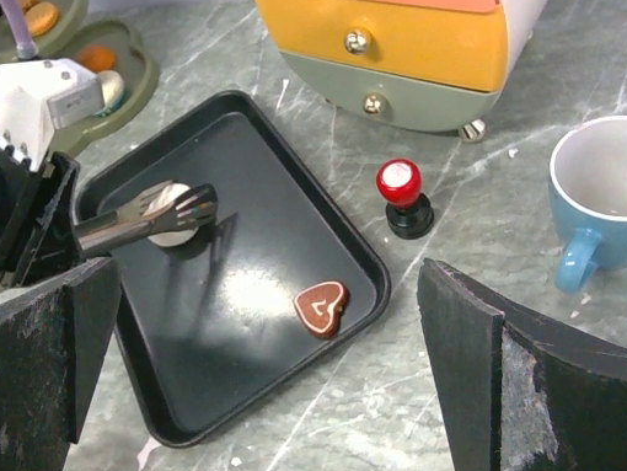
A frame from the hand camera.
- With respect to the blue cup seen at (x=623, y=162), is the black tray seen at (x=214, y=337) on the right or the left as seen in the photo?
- left
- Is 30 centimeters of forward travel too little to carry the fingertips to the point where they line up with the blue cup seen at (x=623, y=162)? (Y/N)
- N
